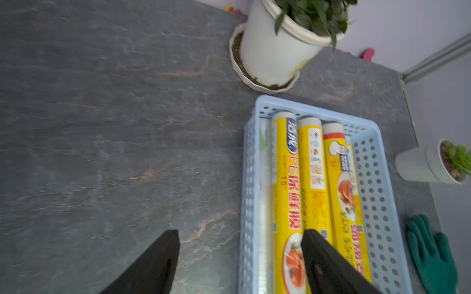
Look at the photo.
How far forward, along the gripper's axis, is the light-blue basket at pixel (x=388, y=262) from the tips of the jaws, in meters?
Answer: 0.096 meters ahead.
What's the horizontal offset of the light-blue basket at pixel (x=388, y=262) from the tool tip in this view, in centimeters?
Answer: Estimate: 24.9 centimeters to the right.
